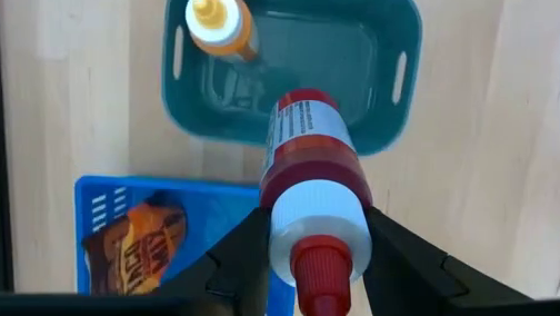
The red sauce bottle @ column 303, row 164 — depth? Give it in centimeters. 10.2 cm.
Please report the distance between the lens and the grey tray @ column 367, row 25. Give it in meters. 0.267 m.
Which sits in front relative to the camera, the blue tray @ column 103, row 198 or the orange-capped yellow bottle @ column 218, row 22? The orange-capped yellow bottle.
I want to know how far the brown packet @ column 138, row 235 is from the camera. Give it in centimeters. 22.5 cm.
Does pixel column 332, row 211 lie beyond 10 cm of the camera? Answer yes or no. No.
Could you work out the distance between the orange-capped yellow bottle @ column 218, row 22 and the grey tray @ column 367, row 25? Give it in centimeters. 13.6 cm.
